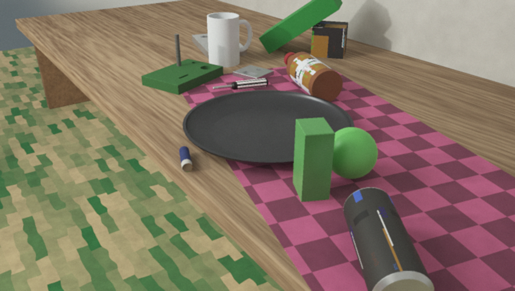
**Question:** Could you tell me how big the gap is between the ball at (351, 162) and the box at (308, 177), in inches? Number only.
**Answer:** 0.4

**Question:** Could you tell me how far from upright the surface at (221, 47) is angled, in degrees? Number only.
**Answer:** 0

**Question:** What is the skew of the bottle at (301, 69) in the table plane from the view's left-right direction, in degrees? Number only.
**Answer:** 72

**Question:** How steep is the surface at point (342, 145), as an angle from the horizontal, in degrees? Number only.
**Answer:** 50

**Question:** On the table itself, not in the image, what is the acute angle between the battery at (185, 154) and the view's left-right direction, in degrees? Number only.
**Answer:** 77

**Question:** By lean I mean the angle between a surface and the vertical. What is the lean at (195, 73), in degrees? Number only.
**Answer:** 90

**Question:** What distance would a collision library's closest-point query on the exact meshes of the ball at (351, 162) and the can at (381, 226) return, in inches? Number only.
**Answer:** 2.9

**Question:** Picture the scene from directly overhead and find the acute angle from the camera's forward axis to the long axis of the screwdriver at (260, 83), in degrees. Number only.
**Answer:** 72

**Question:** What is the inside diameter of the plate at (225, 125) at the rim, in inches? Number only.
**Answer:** 10.1

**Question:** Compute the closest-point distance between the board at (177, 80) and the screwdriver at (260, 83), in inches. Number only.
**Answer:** 1.6

